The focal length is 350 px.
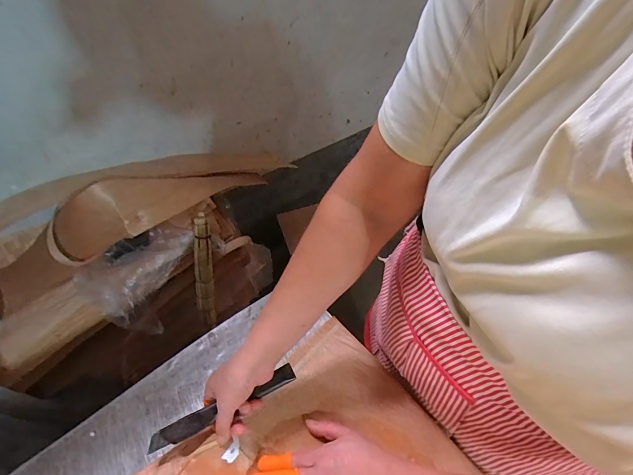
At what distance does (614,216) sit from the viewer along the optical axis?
171 mm

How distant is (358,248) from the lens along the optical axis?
14.15 inches

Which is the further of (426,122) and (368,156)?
(368,156)

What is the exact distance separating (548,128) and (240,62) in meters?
0.992

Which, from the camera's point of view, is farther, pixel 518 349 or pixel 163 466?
pixel 163 466

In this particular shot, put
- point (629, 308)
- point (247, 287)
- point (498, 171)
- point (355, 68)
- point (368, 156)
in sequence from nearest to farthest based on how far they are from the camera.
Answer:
point (629, 308)
point (498, 171)
point (368, 156)
point (247, 287)
point (355, 68)

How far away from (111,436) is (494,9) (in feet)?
1.884

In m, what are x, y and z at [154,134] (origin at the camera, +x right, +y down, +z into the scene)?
(-0.442, -0.283, 0.957)

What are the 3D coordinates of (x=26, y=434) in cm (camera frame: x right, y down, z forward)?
(-60.3, 41.0, 72.8)

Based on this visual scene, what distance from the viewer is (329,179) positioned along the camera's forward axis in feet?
4.983

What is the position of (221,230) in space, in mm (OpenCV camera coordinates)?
(-241, -16, 885)

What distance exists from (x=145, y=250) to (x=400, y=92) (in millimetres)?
724

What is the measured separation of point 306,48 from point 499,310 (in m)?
1.109

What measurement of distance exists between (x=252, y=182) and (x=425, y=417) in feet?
2.637

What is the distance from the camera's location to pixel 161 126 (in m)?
0.954

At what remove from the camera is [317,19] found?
107.0 cm

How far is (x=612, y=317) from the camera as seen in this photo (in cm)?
17.1

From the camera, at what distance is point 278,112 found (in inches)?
46.20

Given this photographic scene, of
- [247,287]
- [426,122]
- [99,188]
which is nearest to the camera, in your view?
[426,122]

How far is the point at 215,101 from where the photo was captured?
100.5cm

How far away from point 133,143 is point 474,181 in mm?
958

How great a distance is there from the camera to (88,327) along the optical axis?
80.4cm
